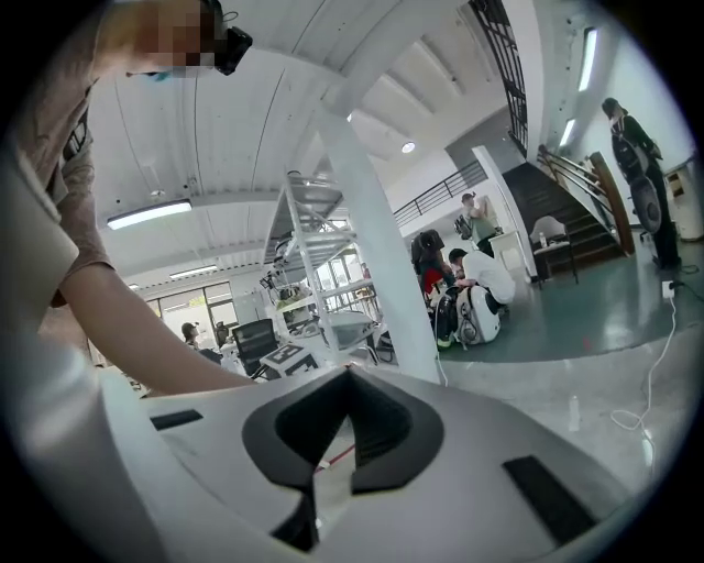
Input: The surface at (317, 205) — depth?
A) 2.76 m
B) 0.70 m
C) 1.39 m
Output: C
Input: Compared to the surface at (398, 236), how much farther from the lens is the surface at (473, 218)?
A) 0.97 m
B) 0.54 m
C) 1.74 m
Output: A
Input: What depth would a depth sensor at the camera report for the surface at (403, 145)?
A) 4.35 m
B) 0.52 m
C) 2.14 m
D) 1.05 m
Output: A
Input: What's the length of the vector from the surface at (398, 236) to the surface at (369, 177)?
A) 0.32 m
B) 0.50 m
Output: B
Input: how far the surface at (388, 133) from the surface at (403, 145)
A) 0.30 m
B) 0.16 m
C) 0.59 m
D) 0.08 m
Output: C
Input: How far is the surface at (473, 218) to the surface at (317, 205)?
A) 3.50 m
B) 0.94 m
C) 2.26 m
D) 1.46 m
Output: C
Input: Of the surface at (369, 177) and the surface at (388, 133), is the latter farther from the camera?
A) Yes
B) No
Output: A
